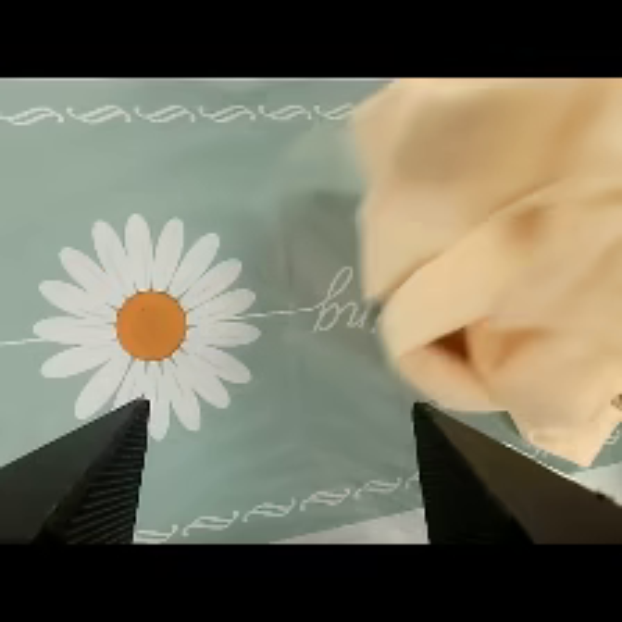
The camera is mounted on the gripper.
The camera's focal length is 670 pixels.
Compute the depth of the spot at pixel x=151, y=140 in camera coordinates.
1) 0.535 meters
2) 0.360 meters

2

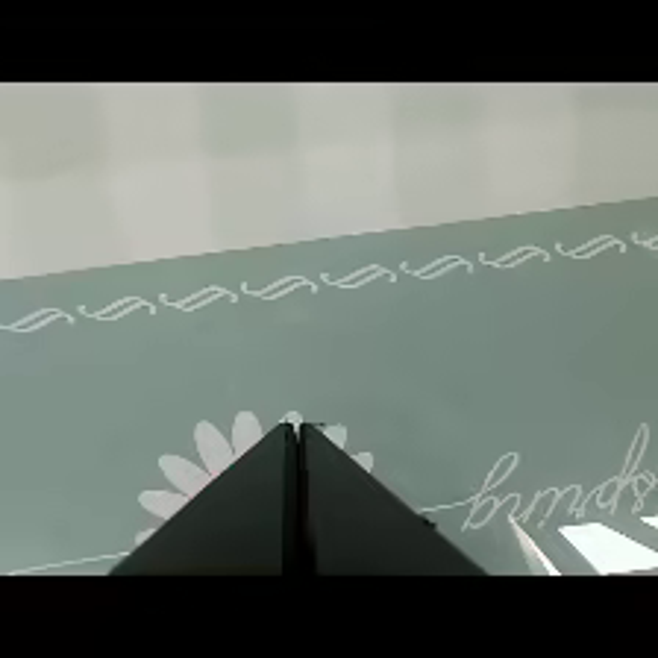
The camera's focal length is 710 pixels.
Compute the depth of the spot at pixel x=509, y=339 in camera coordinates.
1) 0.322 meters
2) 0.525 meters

1

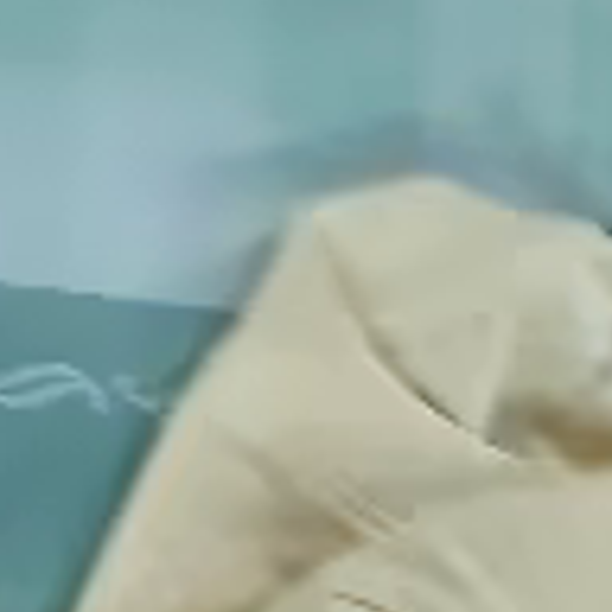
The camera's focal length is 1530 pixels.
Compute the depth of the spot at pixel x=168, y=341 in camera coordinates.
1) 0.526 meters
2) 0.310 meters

2

